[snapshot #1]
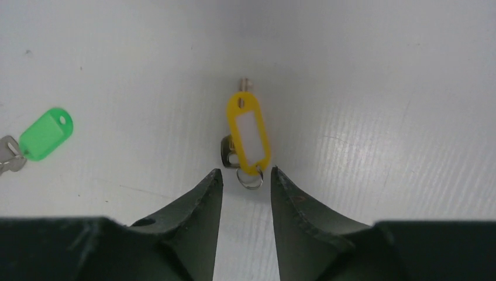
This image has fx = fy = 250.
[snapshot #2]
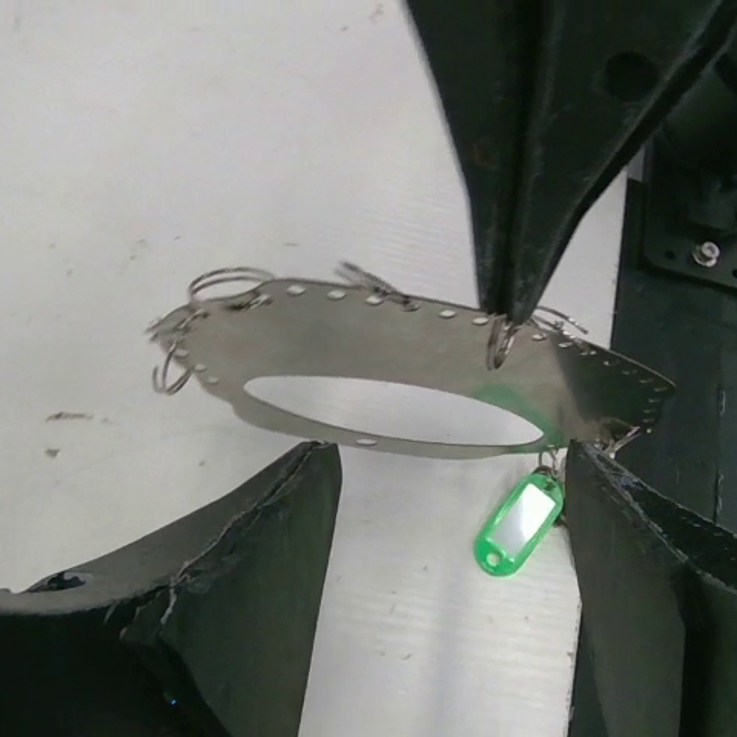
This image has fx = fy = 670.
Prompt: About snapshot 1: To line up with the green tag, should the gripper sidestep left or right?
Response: Left

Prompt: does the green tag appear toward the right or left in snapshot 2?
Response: Right

